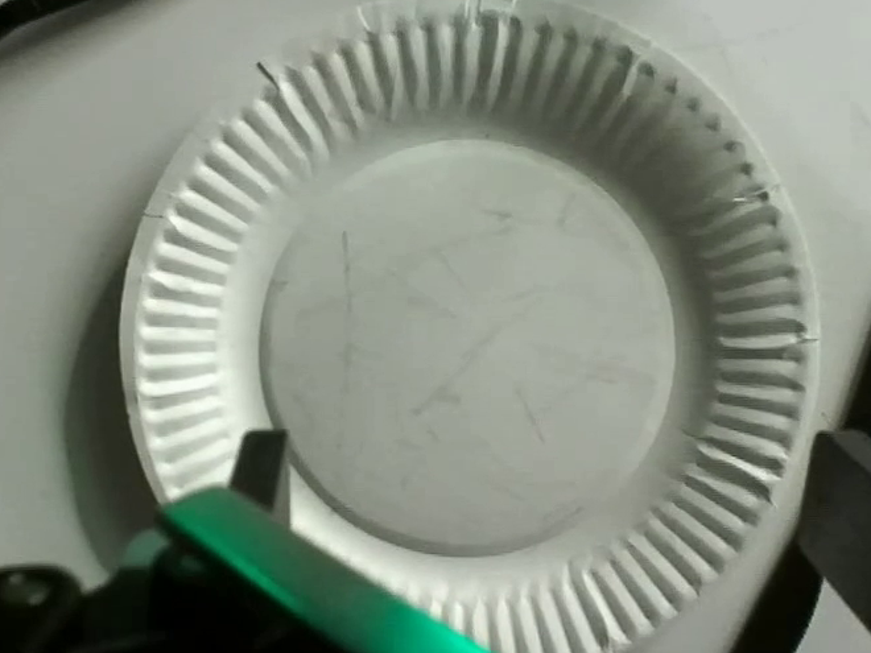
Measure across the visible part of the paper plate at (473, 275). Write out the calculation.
Actual size ≈ 22.6 cm
Opposite edges: (174, 159), (794, 453)
Size in the image = sqrt((794 - 174)^2 + (453 - 159)^2) = 686 px
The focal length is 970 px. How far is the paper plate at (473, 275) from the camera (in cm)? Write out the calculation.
Distance = focal length * actual size / size in the image = 970 * 22.6 / 686 = 32.0 cm
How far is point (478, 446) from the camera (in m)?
0.333
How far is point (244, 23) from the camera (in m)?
0.329
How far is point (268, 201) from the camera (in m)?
0.323
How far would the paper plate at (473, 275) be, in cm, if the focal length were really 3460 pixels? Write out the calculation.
Distance = focal length * actual size / size in the image = 3460 * 22.6 / 686 = 114.0 cm
